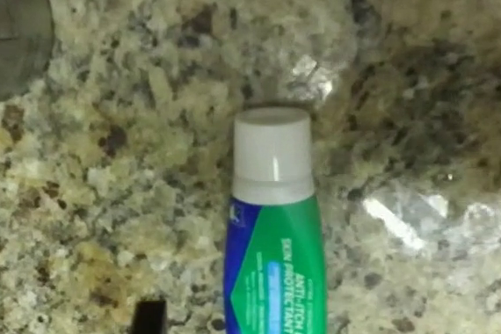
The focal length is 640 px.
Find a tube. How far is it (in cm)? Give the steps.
Location: (275, 291)
Endpoints: (225, 266), (323, 266)
Apparent size = 323 - 225 = 98 px
Actual size ≈ 3.1 cm
Depth = focal length * actual size / apparent size = 640 * 3.1 / 98 = 20.2 cm
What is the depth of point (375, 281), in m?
0.21
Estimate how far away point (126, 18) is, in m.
0.20
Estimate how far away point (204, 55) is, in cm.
19.7
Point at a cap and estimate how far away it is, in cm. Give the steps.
Location: (272, 128)
Endpoints: (234, 145), (310, 145)
Apparent size = 310 - 234 = 76 px
Actual size ≈ 2.2 cm
Depth = focal length * actual size / apparent size = 640 * 2.2 / 76 = 18.5 cm
